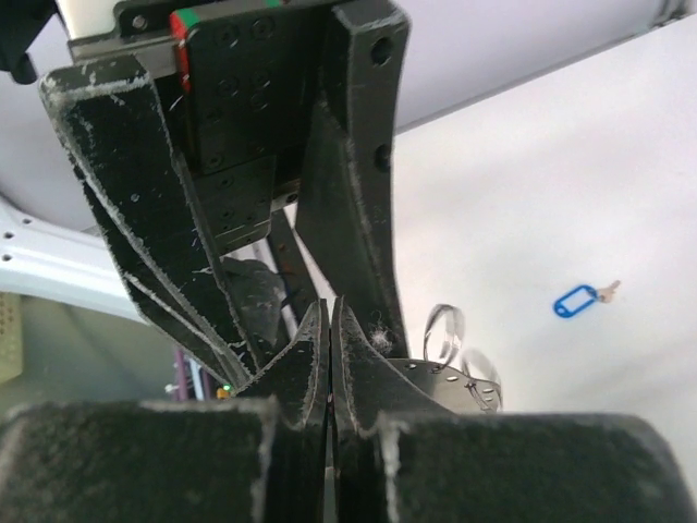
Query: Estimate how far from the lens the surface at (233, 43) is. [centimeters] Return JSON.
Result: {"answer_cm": 11.6}
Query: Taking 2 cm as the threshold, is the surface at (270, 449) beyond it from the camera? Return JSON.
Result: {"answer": true}
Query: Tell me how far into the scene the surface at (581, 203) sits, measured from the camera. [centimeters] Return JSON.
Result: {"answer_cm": 56.3}
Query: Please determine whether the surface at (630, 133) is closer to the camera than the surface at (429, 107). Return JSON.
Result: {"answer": true}
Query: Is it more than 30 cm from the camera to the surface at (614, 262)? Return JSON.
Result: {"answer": true}
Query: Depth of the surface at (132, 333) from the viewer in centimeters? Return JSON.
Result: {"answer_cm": 56.6}
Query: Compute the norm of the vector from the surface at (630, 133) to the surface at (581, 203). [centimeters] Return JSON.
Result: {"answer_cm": 13.5}
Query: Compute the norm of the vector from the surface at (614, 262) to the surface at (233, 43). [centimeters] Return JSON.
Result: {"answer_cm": 51.1}
